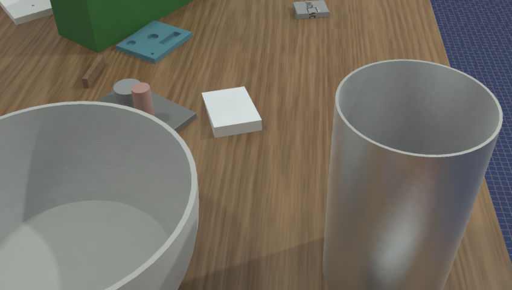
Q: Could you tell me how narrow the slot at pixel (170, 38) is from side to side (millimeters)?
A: 13 mm
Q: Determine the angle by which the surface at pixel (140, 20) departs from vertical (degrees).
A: 0°
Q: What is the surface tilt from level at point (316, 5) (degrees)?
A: 0°
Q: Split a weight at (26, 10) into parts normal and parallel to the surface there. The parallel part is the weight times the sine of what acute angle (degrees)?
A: 0°
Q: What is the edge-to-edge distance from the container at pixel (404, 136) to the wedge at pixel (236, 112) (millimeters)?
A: 178 mm
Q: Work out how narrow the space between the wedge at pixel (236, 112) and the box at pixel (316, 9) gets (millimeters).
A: 196 mm
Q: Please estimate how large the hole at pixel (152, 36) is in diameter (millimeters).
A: 16 mm
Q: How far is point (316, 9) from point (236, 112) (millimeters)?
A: 287 mm
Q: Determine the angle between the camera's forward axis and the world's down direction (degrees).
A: 50°
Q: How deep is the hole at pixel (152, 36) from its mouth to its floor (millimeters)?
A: 6 mm
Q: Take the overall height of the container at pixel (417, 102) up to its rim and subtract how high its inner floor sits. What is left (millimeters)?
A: 187 mm
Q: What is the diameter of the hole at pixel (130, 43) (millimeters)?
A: 14 mm
